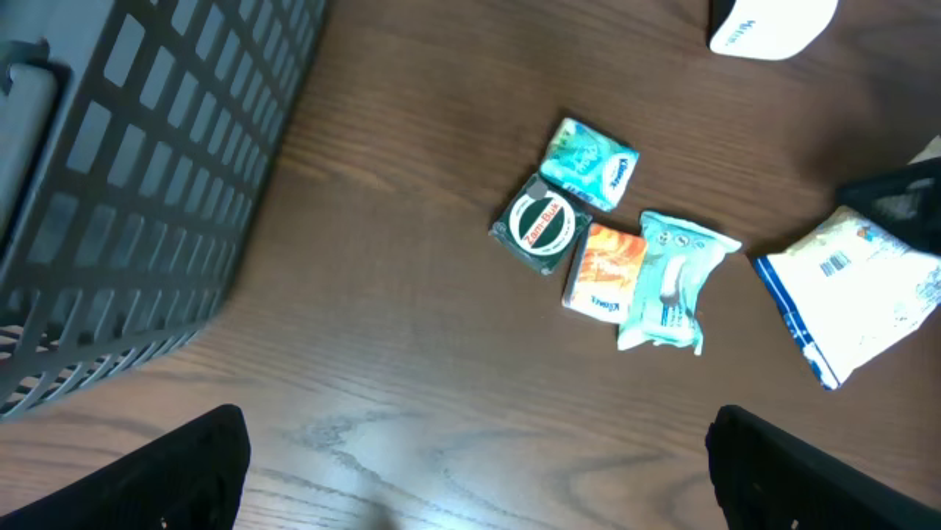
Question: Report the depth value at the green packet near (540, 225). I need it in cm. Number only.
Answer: 40.2

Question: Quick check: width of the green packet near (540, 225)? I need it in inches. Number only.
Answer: 2.5

